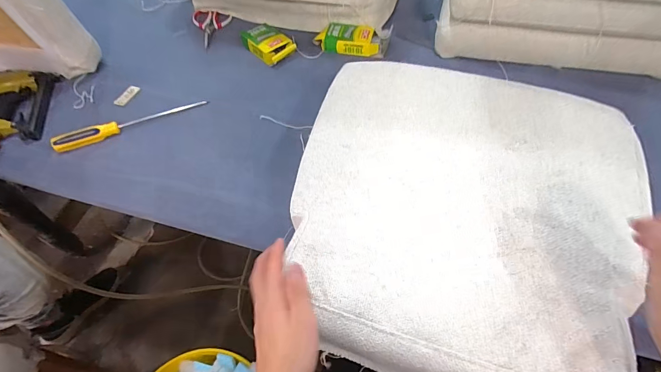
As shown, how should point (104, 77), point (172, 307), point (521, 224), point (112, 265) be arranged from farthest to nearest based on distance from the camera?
point (112, 265), point (172, 307), point (104, 77), point (521, 224)

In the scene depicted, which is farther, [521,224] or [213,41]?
[213,41]

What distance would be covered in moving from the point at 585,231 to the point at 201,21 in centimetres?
95.5

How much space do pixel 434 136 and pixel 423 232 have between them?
0.568 ft

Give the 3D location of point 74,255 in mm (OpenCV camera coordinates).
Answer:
(-953, 261, 1307)

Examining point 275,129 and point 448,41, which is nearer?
point 275,129

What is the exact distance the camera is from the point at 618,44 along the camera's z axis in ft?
2.456

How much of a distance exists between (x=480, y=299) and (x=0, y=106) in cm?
95.1

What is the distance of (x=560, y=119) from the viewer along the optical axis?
56.9 cm

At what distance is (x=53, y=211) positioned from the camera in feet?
3.937

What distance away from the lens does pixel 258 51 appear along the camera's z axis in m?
0.817

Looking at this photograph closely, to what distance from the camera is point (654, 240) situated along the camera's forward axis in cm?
32.2

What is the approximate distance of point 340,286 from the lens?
16.10 inches

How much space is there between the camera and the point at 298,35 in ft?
2.867

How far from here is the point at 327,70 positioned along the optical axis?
79.7 cm

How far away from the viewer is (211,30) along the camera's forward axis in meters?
0.911

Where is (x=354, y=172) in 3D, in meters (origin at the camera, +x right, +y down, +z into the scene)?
(0.035, -0.020, 0.512)

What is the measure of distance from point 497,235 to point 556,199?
11.0cm

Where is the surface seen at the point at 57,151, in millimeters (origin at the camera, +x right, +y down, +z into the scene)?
(-513, -64, 657)

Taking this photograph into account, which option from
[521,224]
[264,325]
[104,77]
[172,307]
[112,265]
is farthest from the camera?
[112,265]

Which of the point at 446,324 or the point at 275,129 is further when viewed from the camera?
the point at 275,129

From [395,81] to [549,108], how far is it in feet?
0.852

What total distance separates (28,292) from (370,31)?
34.87 inches
